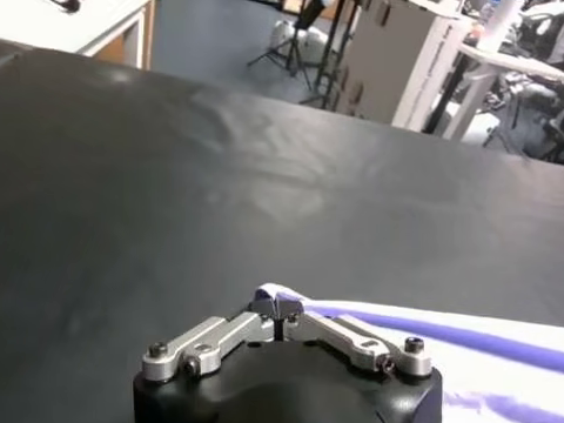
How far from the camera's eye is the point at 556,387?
23.6 cm

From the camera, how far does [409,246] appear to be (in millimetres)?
332

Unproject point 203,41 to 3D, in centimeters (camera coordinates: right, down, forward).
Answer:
(-72.4, -156.1, 351.0)

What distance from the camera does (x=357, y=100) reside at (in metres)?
1.606

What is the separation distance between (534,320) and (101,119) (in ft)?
1.336

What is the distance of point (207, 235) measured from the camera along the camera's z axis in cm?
27.6

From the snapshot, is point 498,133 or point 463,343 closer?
point 463,343

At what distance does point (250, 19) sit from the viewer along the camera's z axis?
4663mm

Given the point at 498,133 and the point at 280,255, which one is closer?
the point at 280,255

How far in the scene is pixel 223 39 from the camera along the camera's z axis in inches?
145.73

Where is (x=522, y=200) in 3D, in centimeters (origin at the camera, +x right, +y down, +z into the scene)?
(27.7, -1.3, 46.0)

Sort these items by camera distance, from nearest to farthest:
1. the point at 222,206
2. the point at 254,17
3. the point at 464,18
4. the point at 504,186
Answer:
the point at 222,206, the point at 504,186, the point at 464,18, the point at 254,17

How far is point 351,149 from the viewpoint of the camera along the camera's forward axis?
451 mm

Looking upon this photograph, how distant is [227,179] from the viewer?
13.36 inches

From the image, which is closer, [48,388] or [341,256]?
[48,388]

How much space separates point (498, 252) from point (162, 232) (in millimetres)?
296

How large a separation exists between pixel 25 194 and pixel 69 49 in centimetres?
35.3

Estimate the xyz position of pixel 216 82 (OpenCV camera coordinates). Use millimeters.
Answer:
(-476, -930, 2770)

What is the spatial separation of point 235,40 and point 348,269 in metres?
3.953

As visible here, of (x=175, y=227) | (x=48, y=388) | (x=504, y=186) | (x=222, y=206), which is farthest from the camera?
(x=504, y=186)

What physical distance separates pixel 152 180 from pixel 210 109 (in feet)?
0.527

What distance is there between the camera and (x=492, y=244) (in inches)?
14.40

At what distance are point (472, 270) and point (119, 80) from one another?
1.374ft
